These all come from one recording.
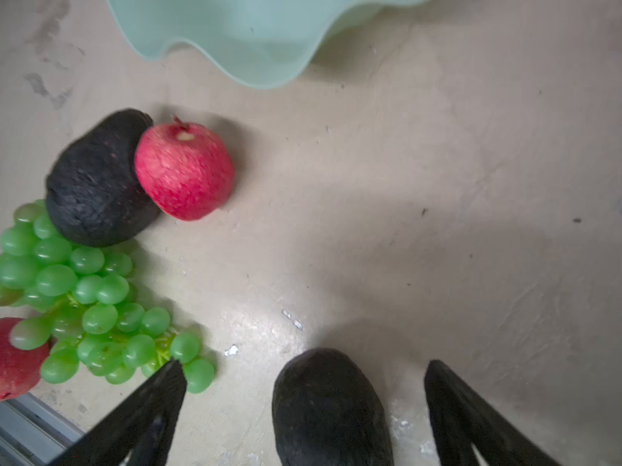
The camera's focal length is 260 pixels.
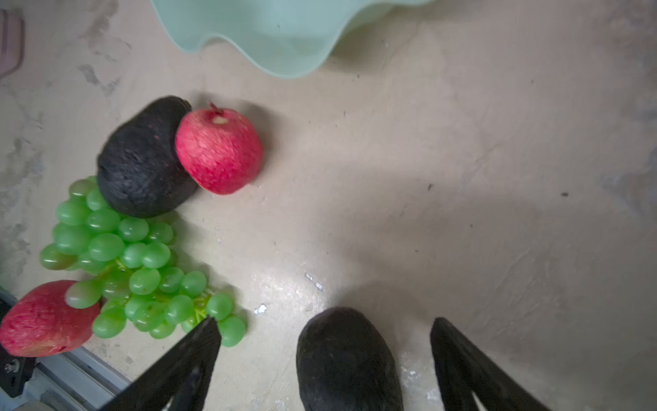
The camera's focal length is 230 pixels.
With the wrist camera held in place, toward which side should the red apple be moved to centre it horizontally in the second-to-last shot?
right
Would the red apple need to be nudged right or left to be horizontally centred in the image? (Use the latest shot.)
right
